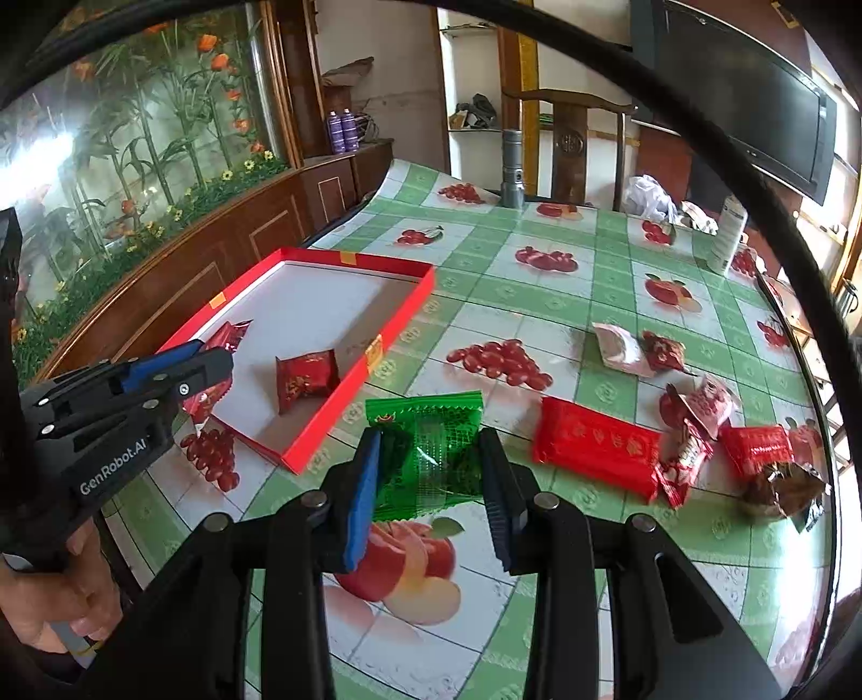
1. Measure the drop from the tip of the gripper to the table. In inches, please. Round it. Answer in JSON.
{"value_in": 4}
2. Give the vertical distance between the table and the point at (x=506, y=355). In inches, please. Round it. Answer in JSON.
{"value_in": 0}
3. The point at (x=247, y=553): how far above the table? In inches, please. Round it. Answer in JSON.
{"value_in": 6}
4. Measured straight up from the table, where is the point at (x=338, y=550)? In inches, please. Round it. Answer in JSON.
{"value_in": 6}
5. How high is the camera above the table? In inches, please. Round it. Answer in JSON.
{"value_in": 9}
